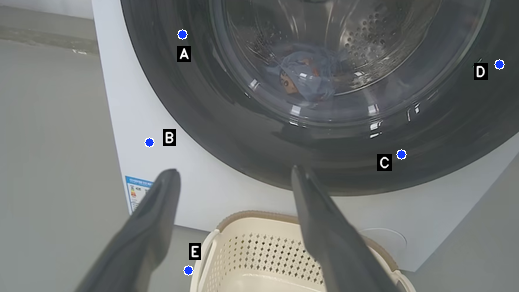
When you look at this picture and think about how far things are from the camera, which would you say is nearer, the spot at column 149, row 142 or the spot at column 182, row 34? Between the spot at column 182, row 34 and the spot at column 149, row 142, the nearer to the camera turns out to be the spot at column 182, row 34.
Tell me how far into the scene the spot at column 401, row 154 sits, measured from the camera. The camera is separated from the spot at column 401, row 154 by 0.379 m.
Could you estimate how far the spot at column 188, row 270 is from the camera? The spot at column 188, row 270 sits 0.538 m from the camera.
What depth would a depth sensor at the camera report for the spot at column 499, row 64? Looking through the camera, the spot at column 499, row 64 is about 0.307 m away.
